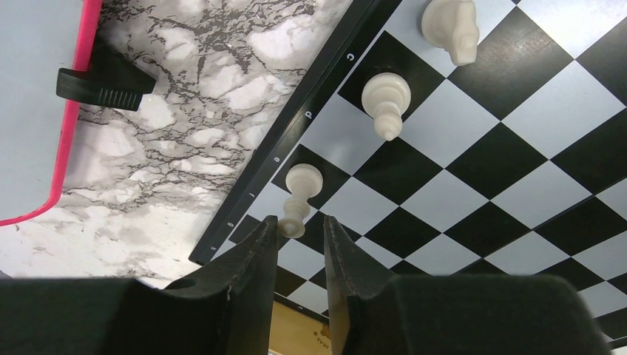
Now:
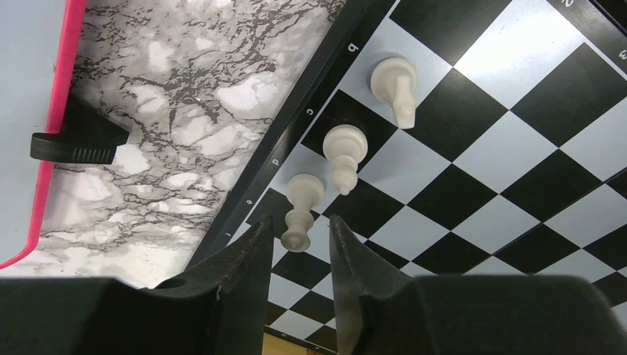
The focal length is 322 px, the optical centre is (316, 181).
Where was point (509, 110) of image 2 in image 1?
[574, 60]
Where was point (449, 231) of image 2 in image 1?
[489, 200]
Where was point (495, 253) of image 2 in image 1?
[535, 228]
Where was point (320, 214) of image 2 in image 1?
[351, 175]
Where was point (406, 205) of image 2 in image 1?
[444, 168]
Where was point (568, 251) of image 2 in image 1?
[618, 230]
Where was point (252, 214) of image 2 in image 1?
[278, 173]
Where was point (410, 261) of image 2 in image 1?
[442, 233]
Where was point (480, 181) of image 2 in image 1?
[530, 144]
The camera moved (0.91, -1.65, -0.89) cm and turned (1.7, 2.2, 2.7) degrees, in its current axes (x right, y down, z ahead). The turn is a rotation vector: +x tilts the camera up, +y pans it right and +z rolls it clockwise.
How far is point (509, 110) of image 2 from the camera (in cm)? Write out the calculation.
Match in image 1: (574, 60)
Lens distortion: small
Without the rotation = (574, 60) rotated by (-1.7, -2.2, -2.7) degrees = (546, 63)
Parallax in y = 63 - 110 = -47 px
Pixels from centre = 63 - 181 = -118 px
Depth = (focal length · move down - pixels from centre · move ahead) / parallax = (322 · (-1.65) - (-118) · (-0.89)) / (-47) = (-531.3 - 105.02) / (-47) = -636.32 / (-47) = 13.5 cm
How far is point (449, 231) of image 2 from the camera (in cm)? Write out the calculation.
Match in image 1: (489, 200)
Lens distortion: small
Without the rotation = (489, 200) rotated by (-1.7, -2.2, -2.7) degrees = (475, 201)
Parallax in y = 201 - 231 = -30 px
Pixels from centre = 201 - 181 = 20 px
Depth = (focal length · move down - pixels from centre · move ahead) / parallax = (322 · (-1.65) - 20 · (-0.89)) / (-30) = (-531.3 - (-17.8)) / (-30) = -513.5 / (-30) = 17.1 cm
